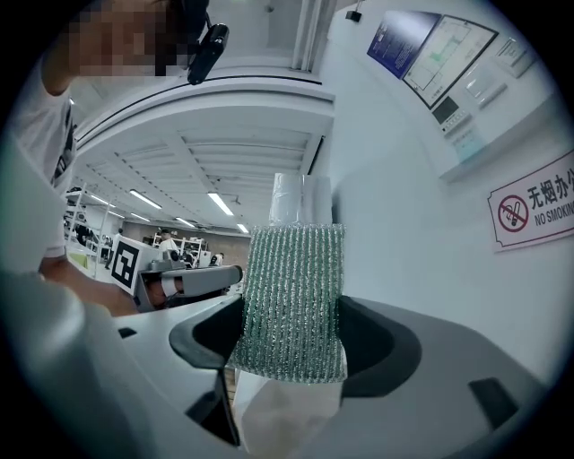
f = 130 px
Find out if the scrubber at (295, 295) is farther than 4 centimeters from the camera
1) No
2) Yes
2) Yes
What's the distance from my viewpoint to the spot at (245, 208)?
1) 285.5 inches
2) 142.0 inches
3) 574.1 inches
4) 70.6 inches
2) 142.0 inches
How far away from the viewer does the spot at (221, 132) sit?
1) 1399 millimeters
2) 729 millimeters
1) 1399 millimeters
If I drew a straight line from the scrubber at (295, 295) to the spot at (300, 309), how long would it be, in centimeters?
1.0 centimeters
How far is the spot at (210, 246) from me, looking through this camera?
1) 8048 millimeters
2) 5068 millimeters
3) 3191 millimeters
2) 5068 millimeters
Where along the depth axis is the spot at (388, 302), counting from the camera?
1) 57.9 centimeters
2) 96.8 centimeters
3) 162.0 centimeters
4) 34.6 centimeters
4) 34.6 centimeters
